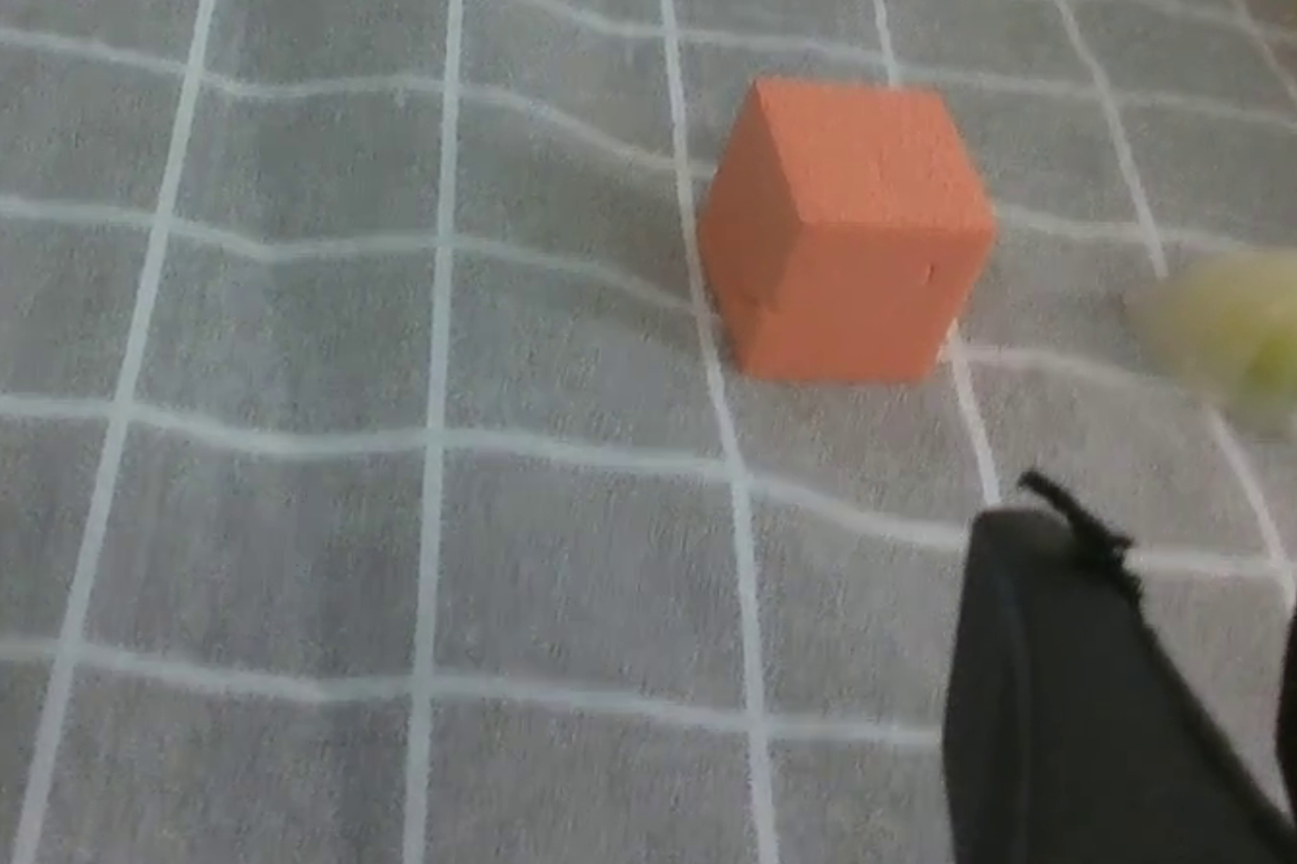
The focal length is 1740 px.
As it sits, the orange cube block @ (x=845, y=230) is 3.4 cm tall.
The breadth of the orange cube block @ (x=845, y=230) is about 5.2 cm.
